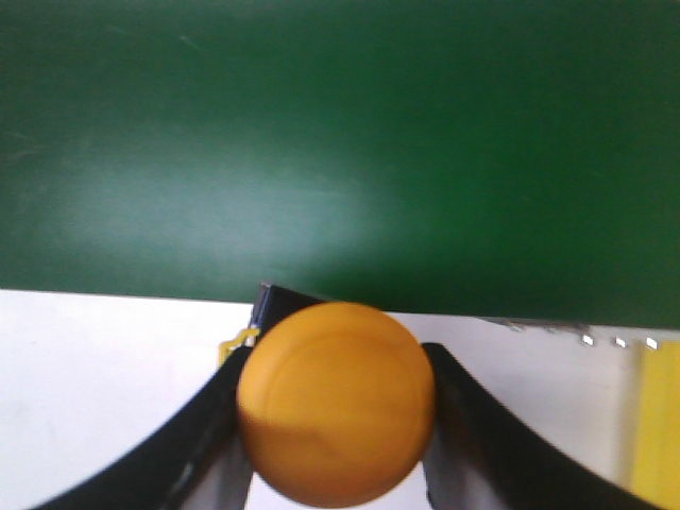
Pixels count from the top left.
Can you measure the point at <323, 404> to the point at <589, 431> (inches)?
About 10.3 inches, straight-line.
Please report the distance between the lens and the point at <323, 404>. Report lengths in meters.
0.092 meters.
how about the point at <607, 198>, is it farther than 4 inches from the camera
Yes.
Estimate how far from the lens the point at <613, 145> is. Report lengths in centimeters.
I'd estimate 23.5 centimeters.
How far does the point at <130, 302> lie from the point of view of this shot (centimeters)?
That's 30.4 centimeters.
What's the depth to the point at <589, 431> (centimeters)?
I'd estimate 29.6 centimeters.
